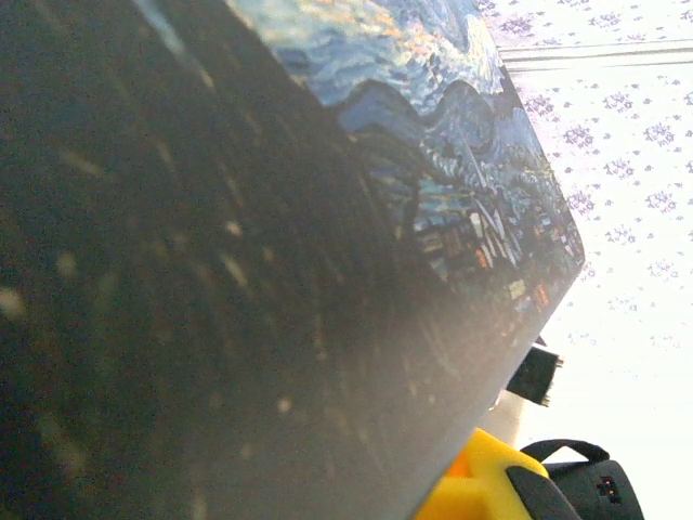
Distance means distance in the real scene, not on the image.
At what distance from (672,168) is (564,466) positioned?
70.2cm

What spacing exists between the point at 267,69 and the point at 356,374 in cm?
3.9

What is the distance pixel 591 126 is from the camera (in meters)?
0.74

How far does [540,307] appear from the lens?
0.317 ft

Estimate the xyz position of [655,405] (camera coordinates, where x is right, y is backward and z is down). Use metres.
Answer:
(0.504, -0.697, 0.240)

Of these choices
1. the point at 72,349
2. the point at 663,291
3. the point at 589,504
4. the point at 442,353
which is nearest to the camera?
the point at 72,349

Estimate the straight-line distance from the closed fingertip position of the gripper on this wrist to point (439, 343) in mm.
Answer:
38

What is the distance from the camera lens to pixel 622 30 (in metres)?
0.70

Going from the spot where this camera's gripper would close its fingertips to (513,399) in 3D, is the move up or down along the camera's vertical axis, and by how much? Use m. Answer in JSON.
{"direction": "down", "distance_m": 0.027}

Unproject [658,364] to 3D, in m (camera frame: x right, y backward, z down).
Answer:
(0.512, -0.700, 0.173)

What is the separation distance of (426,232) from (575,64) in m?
0.84

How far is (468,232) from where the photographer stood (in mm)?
79

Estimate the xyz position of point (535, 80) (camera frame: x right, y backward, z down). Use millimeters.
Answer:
(329, -754, -322)

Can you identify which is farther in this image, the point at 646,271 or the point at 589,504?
the point at 646,271

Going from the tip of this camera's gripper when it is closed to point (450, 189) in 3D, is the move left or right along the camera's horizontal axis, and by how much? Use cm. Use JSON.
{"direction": "right", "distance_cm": 1.7}

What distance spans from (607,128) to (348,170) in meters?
0.84

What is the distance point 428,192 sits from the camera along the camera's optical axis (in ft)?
0.24

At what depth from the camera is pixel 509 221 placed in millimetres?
95

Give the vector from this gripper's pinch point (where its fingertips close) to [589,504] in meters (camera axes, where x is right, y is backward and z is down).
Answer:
(0.120, -0.122, 0.089)

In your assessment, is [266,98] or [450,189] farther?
[450,189]

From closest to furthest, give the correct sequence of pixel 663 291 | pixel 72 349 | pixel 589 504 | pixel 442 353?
1. pixel 72 349
2. pixel 442 353
3. pixel 589 504
4. pixel 663 291

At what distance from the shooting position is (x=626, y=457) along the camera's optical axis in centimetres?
69.8

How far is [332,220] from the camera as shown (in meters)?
0.06

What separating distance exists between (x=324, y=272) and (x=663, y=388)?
85.5 cm

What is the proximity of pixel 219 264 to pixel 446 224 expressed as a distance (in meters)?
0.04

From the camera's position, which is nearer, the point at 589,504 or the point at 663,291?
the point at 589,504

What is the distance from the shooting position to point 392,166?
6.7 centimetres
